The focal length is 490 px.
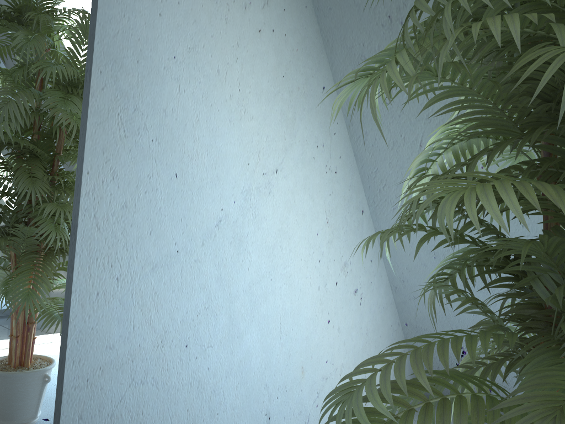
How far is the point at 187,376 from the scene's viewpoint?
1.51 m

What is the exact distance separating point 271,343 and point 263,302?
0.56 feet

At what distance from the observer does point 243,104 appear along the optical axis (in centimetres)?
164

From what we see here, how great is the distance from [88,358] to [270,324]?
718 mm

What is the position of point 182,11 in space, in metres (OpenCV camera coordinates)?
(-0.29, -0.58, 1.43)

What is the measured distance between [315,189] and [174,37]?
0.84 meters

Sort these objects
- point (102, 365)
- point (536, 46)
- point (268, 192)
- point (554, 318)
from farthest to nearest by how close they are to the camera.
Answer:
point (268, 192) → point (102, 365) → point (554, 318) → point (536, 46)

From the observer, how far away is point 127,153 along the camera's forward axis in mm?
1309

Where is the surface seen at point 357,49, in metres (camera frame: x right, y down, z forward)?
(0.29, -0.63, 1.91)

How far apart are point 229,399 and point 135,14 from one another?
1.23 m

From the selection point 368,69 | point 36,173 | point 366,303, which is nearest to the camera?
point 368,69

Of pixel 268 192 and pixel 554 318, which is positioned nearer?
pixel 554 318

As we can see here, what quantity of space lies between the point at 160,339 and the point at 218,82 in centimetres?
81

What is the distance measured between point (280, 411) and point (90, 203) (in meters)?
1.12

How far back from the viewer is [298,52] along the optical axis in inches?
73.2

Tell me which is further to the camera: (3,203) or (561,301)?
(3,203)

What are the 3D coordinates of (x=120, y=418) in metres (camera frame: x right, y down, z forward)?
(-0.44, 0.56, 1.33)

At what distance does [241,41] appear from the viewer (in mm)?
1624

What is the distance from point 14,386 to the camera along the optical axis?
113 cm

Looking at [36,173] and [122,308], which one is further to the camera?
[122,308]

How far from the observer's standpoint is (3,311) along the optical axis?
3.61 ft

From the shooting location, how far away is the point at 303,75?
189cm

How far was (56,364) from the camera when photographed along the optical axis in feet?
3.94
